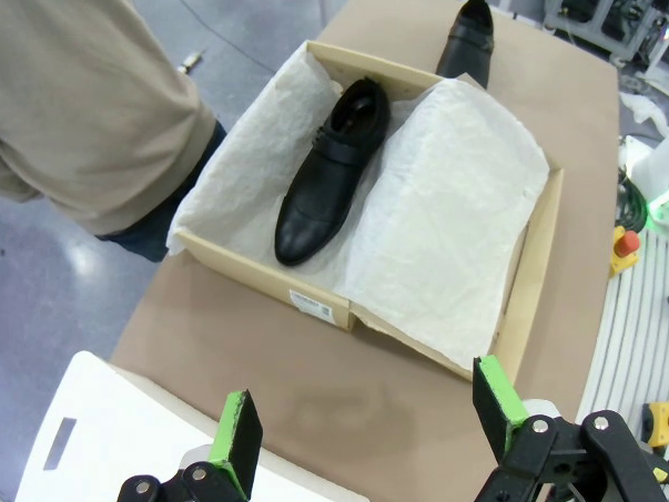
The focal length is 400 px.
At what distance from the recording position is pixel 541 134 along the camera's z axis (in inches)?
23.52

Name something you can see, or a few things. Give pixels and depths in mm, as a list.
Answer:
- brown cardboard box [537, 258]: 486 mm

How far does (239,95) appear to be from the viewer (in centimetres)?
179.4

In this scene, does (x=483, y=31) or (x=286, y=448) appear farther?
(x=483, y=31)

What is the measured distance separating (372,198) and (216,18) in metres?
2.19

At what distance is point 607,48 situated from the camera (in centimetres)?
180.4

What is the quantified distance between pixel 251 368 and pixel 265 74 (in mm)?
1712

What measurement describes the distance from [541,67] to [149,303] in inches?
31.63

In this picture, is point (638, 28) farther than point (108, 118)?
Yes

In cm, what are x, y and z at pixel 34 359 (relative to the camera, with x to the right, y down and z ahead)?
(-134.4, 48.6, 140.9)

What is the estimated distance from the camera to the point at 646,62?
1.80 metres

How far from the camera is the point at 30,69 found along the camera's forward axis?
0.37 metres

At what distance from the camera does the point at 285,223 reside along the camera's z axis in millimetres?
507

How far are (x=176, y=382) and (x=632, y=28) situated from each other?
9.704 ft

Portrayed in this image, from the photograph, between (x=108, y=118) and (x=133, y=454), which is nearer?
(x=133, y=454)

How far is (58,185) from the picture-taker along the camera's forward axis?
0.53 metres

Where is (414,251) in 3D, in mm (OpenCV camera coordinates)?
(85, 0, 423)

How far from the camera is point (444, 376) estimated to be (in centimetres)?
46.5
